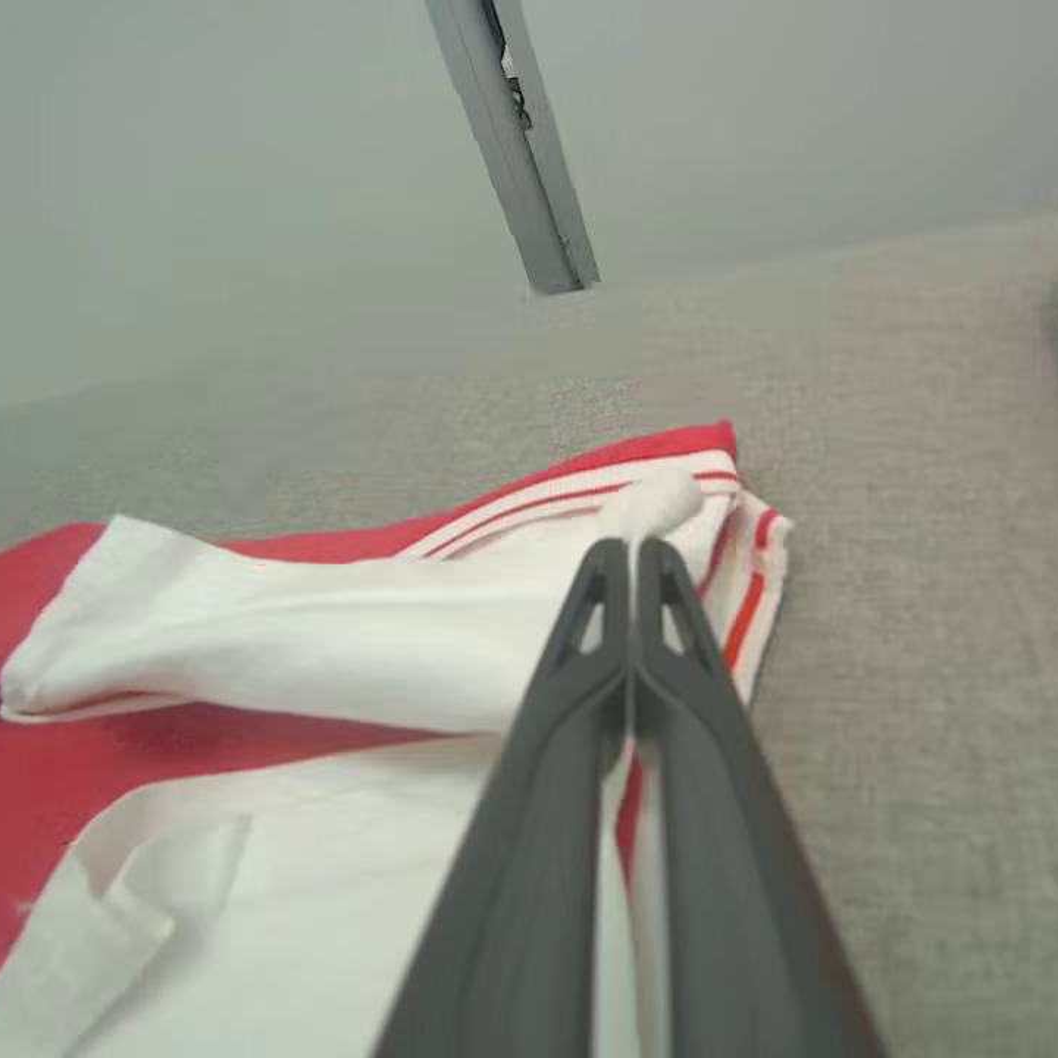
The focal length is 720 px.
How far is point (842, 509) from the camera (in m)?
0.171
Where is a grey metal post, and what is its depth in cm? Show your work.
Location: (516, 147)
Edge pixels: (480, 152), (557, 127)
Size in pixels = √((557 − 480)² + (152 − 127)²) = 81 px
Real size ≈ 6.5 cm
Depth = focal length × real size ÷ size in pixels = 720 × 6.5 ÷ 81 = 57.8 cm
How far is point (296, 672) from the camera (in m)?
0.125
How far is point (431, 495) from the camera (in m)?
0.217
